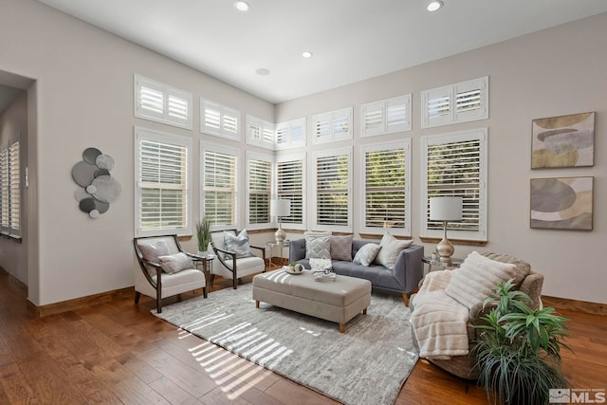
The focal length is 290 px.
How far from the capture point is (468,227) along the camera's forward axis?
4.52 metres

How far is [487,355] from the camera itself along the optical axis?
2.03 m

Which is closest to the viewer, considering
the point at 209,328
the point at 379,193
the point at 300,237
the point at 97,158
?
the point at 209,328

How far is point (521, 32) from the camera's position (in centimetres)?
409

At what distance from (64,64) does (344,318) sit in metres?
4.65

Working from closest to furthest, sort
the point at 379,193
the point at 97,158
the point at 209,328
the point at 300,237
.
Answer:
the point at 209,328, the point at 97,158, the point at 379,193, the point at 300,237

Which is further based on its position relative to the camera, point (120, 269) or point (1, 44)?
point (120, 269)

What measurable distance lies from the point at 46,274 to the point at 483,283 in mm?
4801

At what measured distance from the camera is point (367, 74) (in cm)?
538

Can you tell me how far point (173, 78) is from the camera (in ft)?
16.1

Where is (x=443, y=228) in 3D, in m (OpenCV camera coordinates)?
(2.27, 0.42, 4.74)

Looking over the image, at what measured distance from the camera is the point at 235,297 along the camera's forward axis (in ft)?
14.1

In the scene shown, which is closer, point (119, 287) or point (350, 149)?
point (119, 287)

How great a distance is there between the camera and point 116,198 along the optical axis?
4.21m

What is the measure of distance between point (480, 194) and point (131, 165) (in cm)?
531

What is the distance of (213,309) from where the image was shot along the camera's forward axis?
149 inches

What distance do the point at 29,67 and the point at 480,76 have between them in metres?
6.07

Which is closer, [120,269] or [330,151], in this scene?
[120,269]

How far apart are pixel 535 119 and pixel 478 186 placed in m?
1.14

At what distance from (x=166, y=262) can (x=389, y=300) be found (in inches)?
125

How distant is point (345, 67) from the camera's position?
512 cm

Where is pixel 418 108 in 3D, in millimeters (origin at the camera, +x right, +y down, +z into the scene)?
(1983, -1616, 5016)

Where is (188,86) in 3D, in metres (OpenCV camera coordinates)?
(-2.03, -2.04, 5.13)
